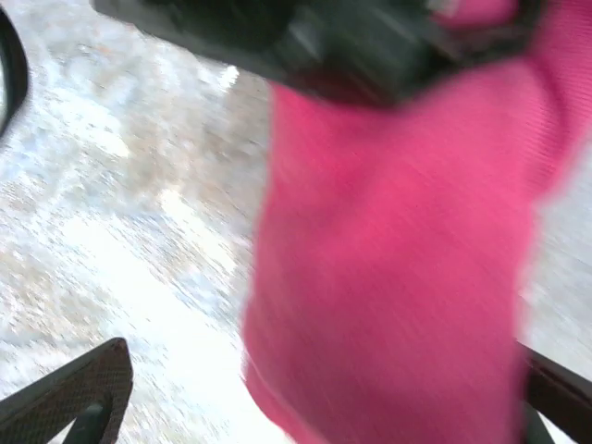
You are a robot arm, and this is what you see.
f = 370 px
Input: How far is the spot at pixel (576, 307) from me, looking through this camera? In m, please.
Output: Estimated at 0.166 m.
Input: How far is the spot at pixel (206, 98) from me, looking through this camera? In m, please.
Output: Estimated at 0.166 m.
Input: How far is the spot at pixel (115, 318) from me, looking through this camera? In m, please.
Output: Estimated at 0.174 m.
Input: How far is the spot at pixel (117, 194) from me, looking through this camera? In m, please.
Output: Estimated at 0.170 m.
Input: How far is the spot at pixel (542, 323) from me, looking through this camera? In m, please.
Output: Estimated at 0.167 m.
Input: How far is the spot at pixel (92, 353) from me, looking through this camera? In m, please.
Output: Estimated at 0.080 m.
